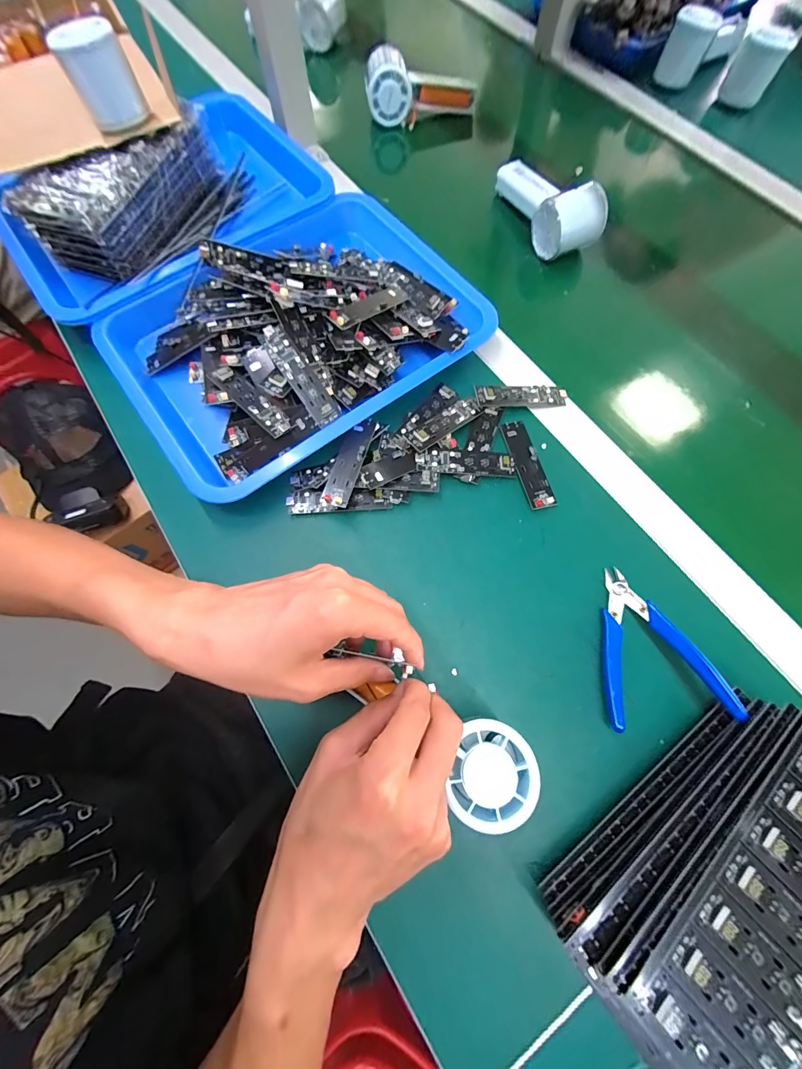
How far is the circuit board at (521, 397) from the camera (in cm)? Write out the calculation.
Edge pixels: (476, 397), (567, 396)
Physical size parallel to the image plane ~ 8.8 cm
Size in the image = sqrt((567 - 476)**2 + (397 - 396)**2) = 91 px
Focal length ~ 380 px
Distance = focal length * physical size / size in the image = 380 * 8.8 / 91 = 36.7 cm
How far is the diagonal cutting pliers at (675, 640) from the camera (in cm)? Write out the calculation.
Edge pixels: (618, 569), (618, 733)
Physical size parallel to the image plane ~ 12.6 cm
Size in the image = 733 - 569 = 164 px
Distance = focal length * physical size / size in the image = 380 * 12.6 / 164 = 29.2 cm
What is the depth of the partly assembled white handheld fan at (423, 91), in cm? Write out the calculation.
Edge pixels: (366, 63), (473, 113)
Physical size parallel to the image plane ~ 16.2 cm
Size in the image = sqrt((473 - 366)**2 + (113 - 63)**2) = 118 px
Distance = focal length * physical size / size in the image = 380 * 16.2 / 118 = 52.2 cm
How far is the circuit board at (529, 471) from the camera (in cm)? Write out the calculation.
Edge pixels: (510, 422), (546, 509)
Physical size parallel to the image plane ~ 8.6 cm
Size in the image = sqrt((546 - 510)**2 + (509 - 422)**2) = 94 px
Distance = focal length * physical size / size in the image = 380 * 8.6 / 94 = 34.8 cm
